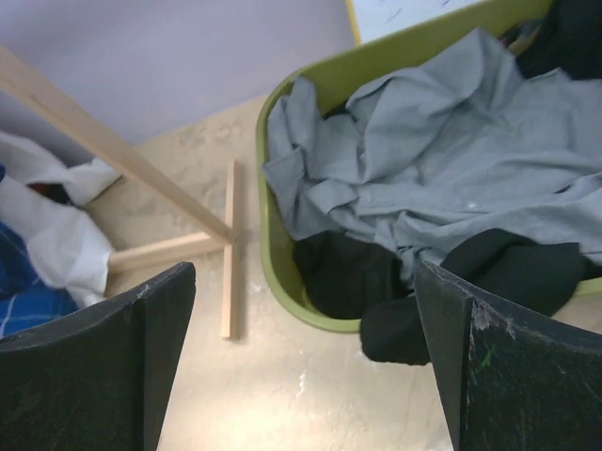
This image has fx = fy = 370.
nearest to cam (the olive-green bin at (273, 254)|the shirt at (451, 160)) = olive-green bin
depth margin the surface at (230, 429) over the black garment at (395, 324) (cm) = 18.0
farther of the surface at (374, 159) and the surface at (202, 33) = surface at (202, 33)
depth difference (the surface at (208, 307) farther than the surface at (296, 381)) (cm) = 8.1
